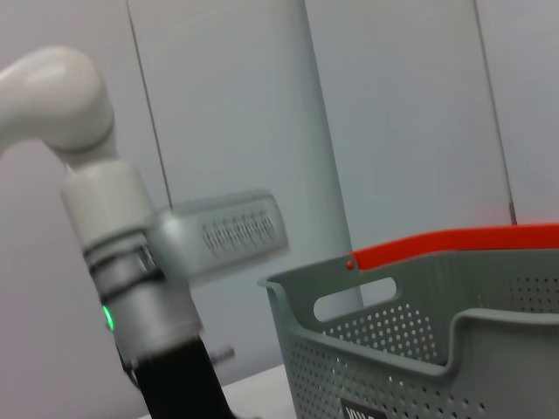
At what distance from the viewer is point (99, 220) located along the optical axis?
0.383 meters

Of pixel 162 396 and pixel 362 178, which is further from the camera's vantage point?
pixel 362 178

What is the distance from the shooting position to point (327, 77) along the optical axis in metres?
0.838

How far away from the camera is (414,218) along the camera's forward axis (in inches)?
27.67

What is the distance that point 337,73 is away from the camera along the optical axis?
2.667ft

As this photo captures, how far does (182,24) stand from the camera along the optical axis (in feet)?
2.792

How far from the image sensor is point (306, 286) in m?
0.550

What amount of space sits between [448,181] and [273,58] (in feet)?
1.355

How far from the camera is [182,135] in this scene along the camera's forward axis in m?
0.848

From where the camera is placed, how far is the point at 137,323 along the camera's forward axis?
0.368 meters

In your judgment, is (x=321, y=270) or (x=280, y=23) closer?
(x=321, y=270)

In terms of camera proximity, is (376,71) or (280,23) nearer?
(376,71)

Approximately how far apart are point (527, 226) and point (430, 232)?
0.374 ft

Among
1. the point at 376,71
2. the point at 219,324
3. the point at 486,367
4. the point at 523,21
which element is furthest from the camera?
the point at 219,324

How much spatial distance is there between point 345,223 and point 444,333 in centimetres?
36.9

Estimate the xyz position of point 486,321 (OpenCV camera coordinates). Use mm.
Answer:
(95, 52, 252)

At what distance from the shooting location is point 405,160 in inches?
27.55

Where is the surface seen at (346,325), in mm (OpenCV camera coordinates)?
(66, 123, 572)

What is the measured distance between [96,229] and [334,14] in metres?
0.552

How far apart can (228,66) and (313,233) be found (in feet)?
1.041

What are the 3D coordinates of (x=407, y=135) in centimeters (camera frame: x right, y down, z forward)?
(15.8, -9.8, 68.7)

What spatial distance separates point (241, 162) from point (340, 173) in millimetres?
165

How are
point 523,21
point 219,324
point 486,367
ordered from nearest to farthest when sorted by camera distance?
1. point 486,367
2. point 523,21
3. point 219,324
